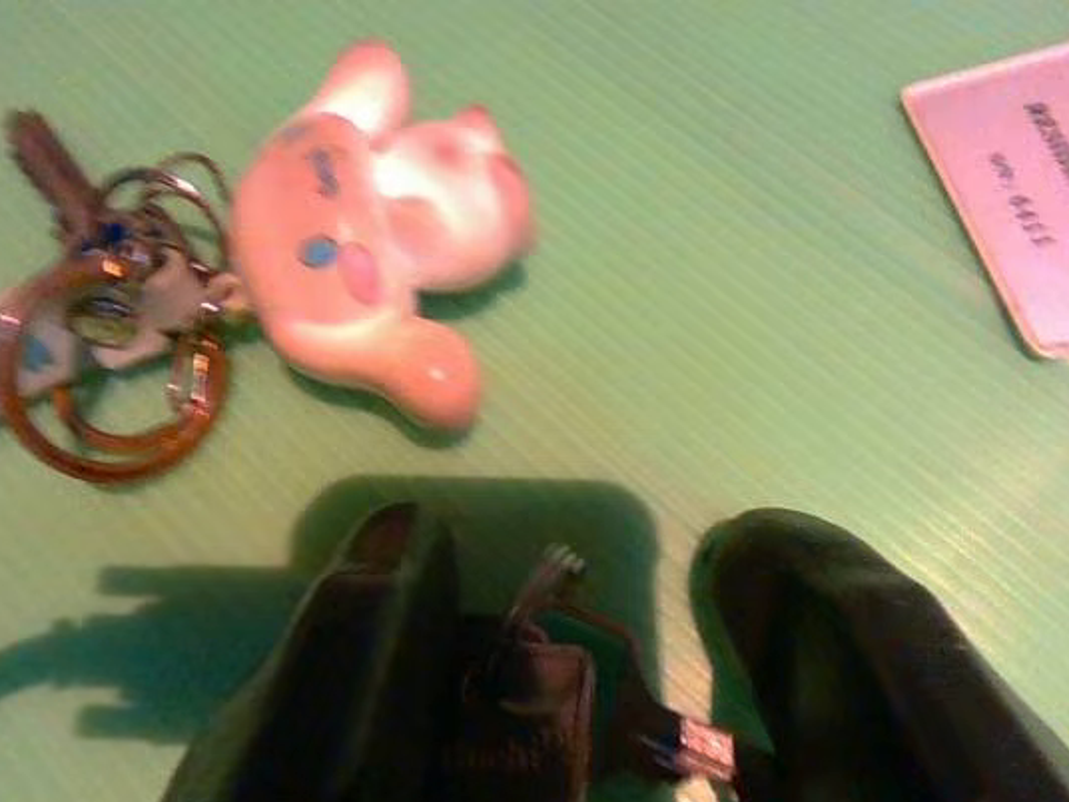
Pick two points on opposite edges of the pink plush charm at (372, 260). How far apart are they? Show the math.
Real span ~ 3.7 cm
Opposite edges: (324, 379), (430, 123)
Span in the image = sqrt((430 - 324)**2 + (379 - 123)**2) = 277 px
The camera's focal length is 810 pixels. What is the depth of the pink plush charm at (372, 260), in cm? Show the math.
Distance from the camera = focal length * real span / span in the image = 810 * 3.7 / 277 = 10.8 cm
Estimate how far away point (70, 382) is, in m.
0.116
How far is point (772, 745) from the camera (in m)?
0.099
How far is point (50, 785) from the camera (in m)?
0.104
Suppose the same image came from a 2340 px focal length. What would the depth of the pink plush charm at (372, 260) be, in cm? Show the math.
Distance from the camera = focal length * real span / span in the image = 2340 * 3.7 / 277 = 31.3 cm
